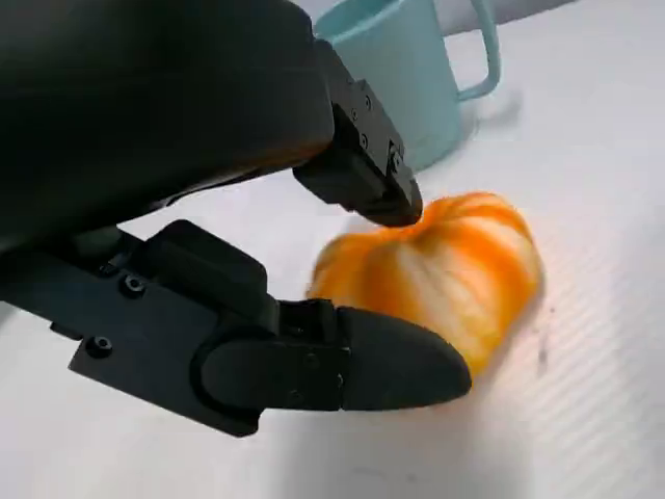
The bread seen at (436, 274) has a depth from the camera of 14.6 cm.
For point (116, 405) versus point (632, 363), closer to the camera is point (632, 363).
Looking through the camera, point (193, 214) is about 39.3 cm away.
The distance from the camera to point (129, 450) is 21.7 cm.
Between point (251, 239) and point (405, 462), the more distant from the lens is point (251, 239).
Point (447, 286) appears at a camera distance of 14.4 cm.
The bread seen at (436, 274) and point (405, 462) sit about 7.0 cm from each other.
